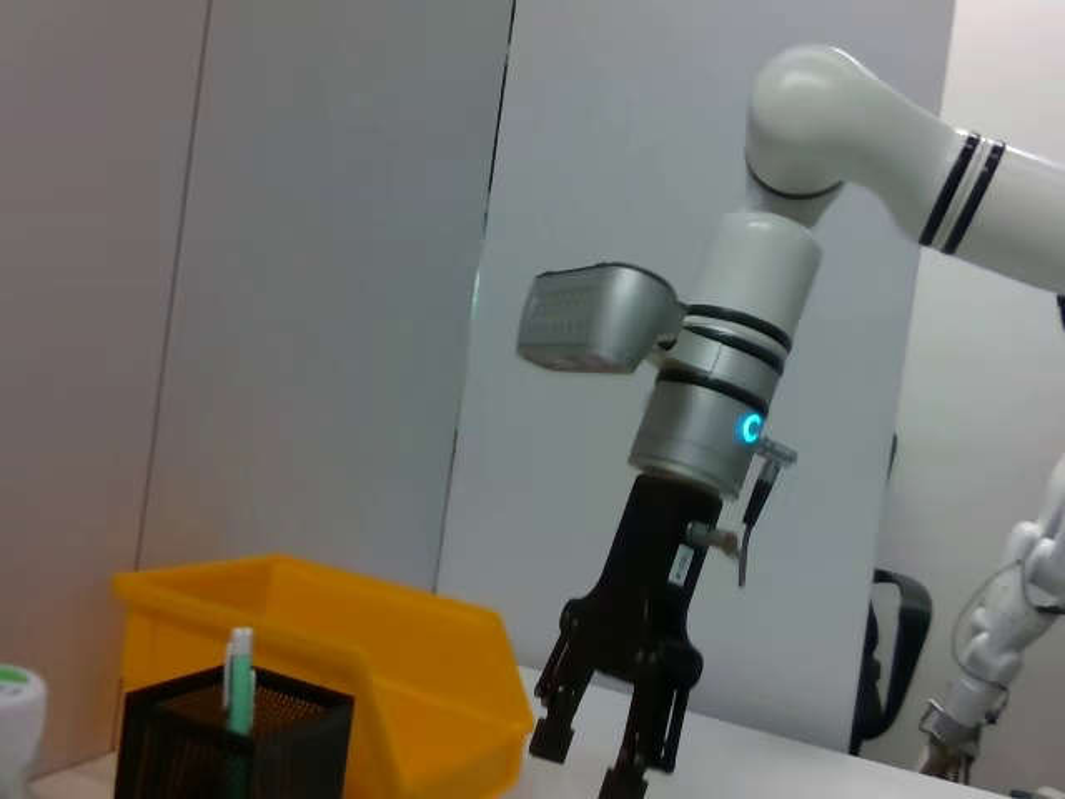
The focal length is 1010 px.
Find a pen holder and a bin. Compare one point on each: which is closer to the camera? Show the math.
Pen holder: pixel (178, 753), depth: about 42.1 cm
Bin: pixel (426, 666), depth: about 63.7 cm
Compare the depths: 42.1 < 63.7
Answer: pen holder
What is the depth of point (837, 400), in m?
0.889
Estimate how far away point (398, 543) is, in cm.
92.8
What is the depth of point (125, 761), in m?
0.430
